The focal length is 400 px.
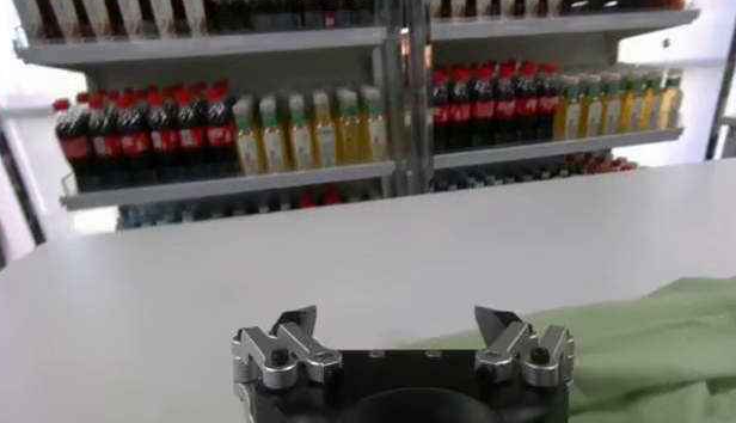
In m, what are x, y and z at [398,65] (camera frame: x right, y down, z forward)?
(0.079, -0.377, 1.023)

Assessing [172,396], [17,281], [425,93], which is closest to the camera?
[172,396]

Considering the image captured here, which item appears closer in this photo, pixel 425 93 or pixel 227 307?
pixel 227 307

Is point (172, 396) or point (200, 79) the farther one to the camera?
point (200, 79)

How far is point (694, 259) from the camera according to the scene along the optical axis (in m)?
0.396

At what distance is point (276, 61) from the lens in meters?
1.330

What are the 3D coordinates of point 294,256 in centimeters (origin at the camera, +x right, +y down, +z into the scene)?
(-8.6, 5.2, 46.0)

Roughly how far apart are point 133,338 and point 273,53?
1162 mm

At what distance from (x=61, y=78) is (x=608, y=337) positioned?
1.845m

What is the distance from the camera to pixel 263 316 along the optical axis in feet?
1.168

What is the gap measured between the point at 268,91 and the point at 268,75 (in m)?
0.051

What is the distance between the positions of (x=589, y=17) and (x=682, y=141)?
4.420ft

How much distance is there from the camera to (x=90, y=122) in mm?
1002

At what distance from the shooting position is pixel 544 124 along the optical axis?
1.220m

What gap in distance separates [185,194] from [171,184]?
0.142 ft

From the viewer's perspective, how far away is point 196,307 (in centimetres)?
37.5

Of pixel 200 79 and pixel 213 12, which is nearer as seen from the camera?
pixel 213 12

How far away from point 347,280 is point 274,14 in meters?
0.868

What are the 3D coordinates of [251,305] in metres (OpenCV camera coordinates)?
(-0.111, 0.089, 0.374)

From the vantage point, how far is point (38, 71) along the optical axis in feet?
4.792

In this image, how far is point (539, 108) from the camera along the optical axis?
1.198 meters

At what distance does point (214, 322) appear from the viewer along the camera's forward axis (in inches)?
13.83

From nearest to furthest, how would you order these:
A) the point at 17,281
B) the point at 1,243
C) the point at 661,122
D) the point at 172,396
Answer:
the point at 172,396
the point at 17,281
the point at 661,122
the point at 1,243
